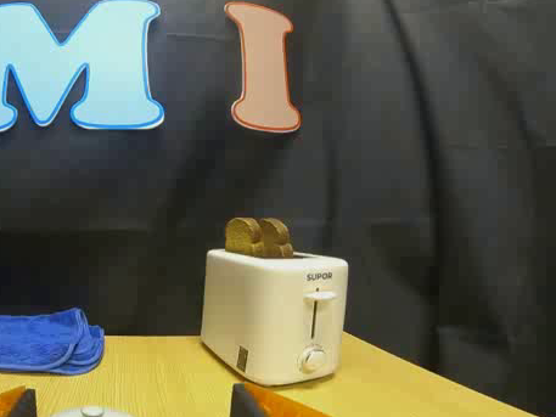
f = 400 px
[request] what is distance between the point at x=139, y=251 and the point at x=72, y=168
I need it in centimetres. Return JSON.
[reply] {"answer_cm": 18.3}
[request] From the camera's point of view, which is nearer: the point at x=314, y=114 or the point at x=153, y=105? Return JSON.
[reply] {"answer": "point at x=153, y=105"}
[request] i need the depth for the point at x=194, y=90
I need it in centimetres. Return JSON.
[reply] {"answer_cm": 64.1}
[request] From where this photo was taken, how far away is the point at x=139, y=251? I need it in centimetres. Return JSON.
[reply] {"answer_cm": 57.6}
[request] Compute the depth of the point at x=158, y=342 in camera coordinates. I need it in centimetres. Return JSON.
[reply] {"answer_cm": 54.5}
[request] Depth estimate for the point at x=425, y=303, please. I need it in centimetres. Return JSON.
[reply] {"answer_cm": 72.4}
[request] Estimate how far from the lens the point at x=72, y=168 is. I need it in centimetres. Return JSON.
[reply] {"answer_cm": 53.2}
